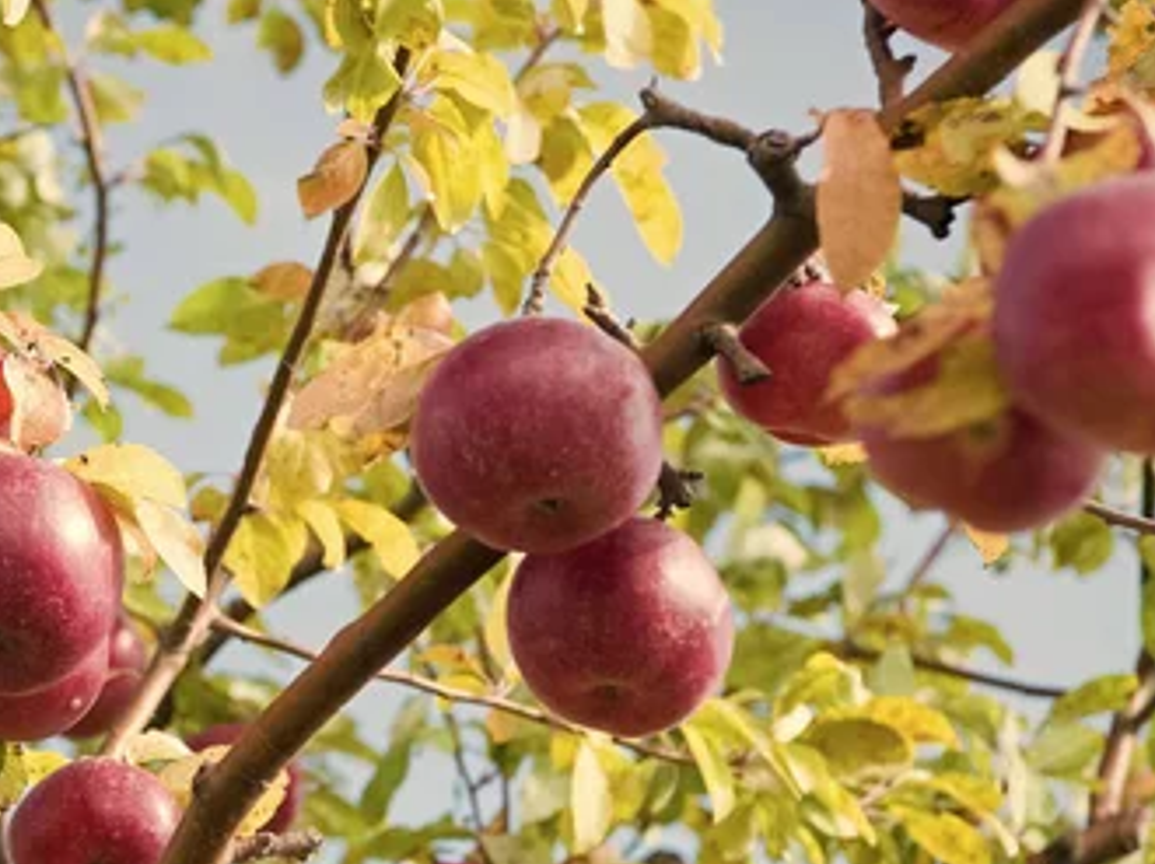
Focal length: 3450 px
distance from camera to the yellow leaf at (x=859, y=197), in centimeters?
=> approximately 99.6 cm
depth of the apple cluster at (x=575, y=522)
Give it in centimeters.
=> approximately 105.7 cm
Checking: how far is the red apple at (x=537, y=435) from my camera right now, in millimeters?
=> approximately 1031 mm
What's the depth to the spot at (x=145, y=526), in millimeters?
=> approximately 1248 mm
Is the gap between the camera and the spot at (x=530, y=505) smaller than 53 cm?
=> no
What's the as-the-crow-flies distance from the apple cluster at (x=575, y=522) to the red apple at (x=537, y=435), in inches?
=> approximately 1.5 in
